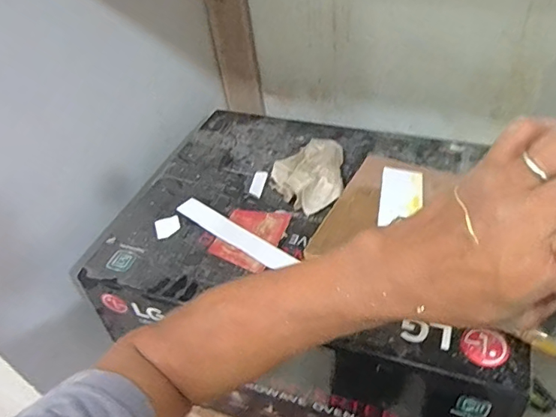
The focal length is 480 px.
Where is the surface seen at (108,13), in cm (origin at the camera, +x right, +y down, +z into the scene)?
(-24.3, -28.1, 70.5)

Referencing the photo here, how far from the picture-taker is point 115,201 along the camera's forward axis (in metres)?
0.780

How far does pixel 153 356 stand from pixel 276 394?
330 mm

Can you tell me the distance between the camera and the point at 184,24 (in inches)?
33.37

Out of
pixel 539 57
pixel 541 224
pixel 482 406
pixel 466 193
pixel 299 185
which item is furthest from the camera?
pixel 539 57

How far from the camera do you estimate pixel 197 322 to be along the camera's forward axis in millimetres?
372

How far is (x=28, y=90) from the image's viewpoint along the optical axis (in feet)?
2.006

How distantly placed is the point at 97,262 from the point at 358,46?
0.567 meters

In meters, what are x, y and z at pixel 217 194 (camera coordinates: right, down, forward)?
(-0.090, -0.021, 0.727)

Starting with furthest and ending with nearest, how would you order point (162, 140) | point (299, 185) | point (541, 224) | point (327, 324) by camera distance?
point (162, 140) → point (299, 185) → point (327, 324) → point (541, 224)

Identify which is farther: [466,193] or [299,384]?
[299,384]

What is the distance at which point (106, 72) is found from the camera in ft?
2.408

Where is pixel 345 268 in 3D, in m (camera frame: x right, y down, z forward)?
(0.043, 0.038, 0.304)

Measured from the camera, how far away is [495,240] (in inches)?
9.01

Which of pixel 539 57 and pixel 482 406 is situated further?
pixel 539 57

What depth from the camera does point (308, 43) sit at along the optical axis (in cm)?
88.1

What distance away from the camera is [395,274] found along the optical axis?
281 mm

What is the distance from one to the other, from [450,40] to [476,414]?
58.2 centimetres

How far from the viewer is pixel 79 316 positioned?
0.744 meters

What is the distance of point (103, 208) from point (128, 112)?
0.161m

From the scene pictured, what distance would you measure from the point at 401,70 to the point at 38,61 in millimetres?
581

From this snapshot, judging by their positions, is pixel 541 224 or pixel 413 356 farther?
pixel 413 356

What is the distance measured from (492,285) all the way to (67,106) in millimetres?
621
